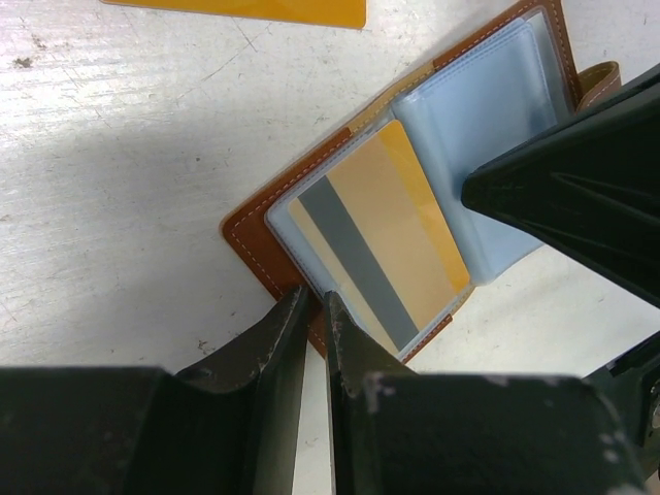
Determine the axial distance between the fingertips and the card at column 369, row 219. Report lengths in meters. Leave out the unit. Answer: 0.026
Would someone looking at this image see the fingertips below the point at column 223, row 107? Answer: yes
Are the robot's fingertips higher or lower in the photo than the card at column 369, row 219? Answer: lower
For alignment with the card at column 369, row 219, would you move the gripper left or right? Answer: right
